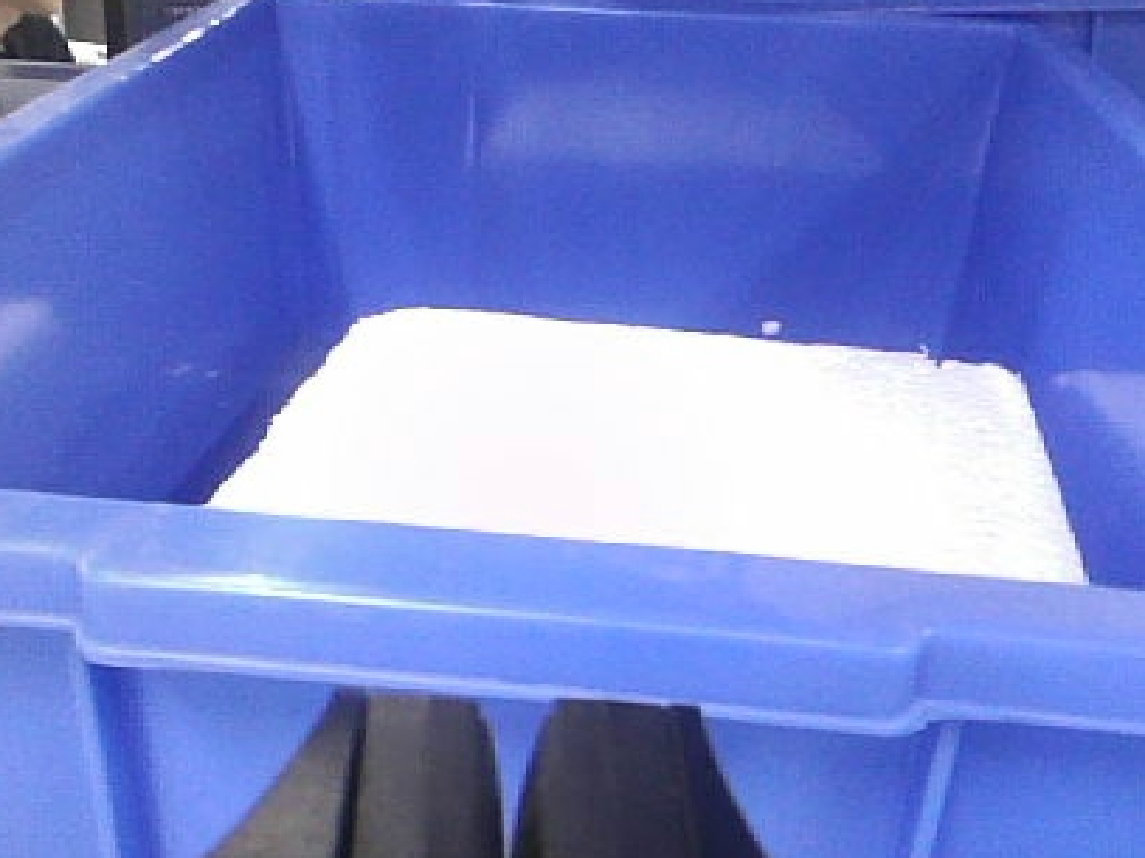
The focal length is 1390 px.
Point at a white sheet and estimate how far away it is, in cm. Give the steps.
Pixel: (676, 454)
Opposite edges: (288, 405), (1053, 472)
Apparent span = √((1053 − 288)² + (472 − 405)²) = 768 px
True span ≈ 25.5 cm
Depth = focal length × true span / apparent span = 1390 × 25.5 / 768 = 46.2 cm
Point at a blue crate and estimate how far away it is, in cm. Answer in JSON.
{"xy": [561, 609], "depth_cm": 18.6}
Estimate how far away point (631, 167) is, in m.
0.634
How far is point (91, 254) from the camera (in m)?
0.428
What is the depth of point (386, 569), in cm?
19.3
